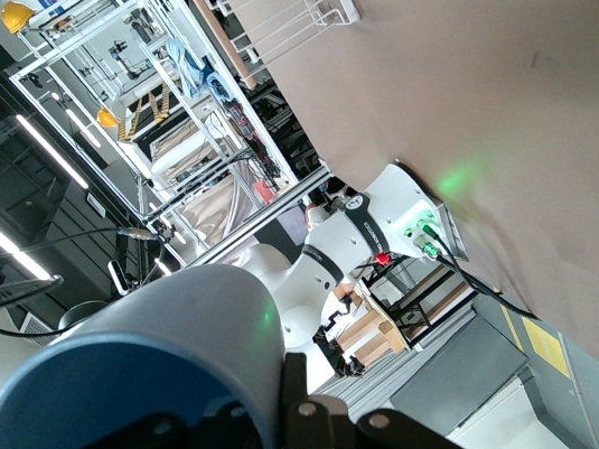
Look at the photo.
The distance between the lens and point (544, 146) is 45.3 cm.
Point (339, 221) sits 90.3 cm from the camera.
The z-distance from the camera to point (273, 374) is 13.3 cm.
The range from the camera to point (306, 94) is 123.8 cm.
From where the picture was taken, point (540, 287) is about 68.0 cm away.
